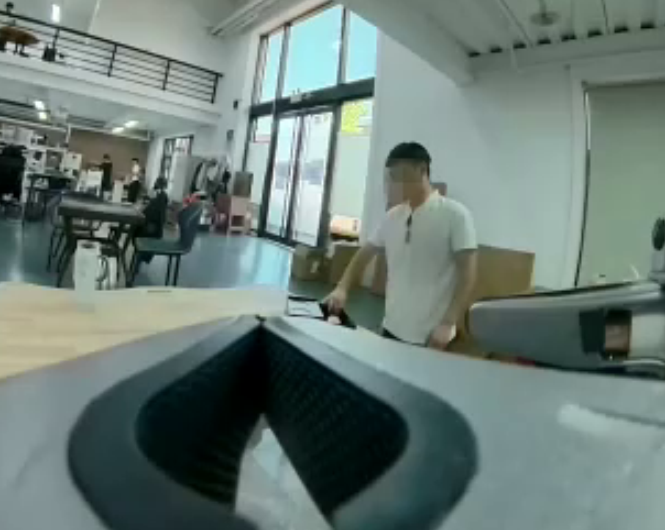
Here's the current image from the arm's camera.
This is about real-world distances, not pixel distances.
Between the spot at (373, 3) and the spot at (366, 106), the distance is 261 centimetres.
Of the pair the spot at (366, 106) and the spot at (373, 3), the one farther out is the spot at (366, 106).
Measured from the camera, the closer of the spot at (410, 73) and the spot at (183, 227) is the spot at (183, 227).
